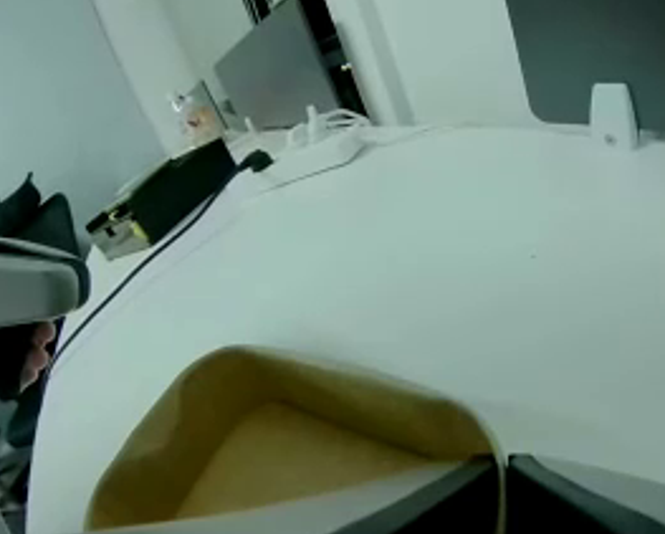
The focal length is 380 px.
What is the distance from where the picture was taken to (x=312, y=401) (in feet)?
0.609

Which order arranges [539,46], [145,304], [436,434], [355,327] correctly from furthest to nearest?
[145,304] → [539,46] → [355,327] → [436,434]

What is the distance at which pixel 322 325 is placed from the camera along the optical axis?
0.885ft

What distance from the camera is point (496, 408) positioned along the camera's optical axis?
6.00 inches

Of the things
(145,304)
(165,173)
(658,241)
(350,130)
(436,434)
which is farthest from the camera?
(165,173)

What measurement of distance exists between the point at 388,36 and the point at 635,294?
0.631 m

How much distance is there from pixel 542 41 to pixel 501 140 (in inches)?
4.80

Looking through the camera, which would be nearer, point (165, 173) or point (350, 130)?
point (350, 130)

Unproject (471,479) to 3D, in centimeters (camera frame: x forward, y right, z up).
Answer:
(8.8, 3.2, -5.7)

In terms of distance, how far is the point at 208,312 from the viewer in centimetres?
37.6

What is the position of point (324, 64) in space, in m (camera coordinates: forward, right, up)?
(0.665, -0.032, 0.355)

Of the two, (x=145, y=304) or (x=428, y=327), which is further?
(x=145, y=304)

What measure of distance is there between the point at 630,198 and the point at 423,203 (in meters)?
0.181

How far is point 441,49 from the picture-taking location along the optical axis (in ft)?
1.742

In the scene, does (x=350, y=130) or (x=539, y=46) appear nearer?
(x=539, y=46)

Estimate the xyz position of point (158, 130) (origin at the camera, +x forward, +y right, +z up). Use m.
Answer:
(2.486, -1.137, 0.832)

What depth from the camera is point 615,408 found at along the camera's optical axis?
119 millimetres

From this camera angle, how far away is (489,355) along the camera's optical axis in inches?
6.94

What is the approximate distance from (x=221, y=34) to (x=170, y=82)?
2.996ft

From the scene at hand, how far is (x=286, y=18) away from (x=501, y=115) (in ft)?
1.433

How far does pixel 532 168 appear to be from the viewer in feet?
0.988

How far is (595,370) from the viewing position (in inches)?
5.36

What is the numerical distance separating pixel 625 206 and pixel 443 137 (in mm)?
295
